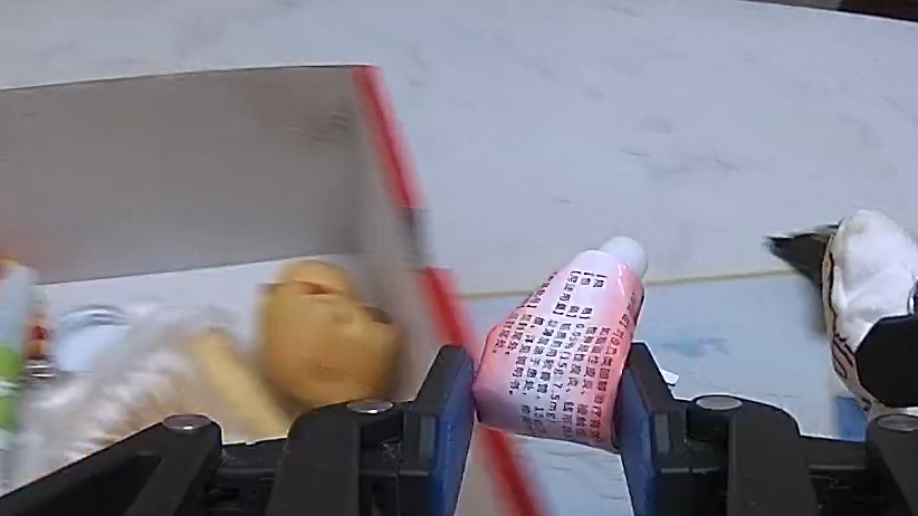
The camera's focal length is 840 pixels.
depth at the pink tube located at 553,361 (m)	0.145
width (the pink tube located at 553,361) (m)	0.024
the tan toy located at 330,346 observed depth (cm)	28.8
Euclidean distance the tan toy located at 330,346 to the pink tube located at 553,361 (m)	0.166
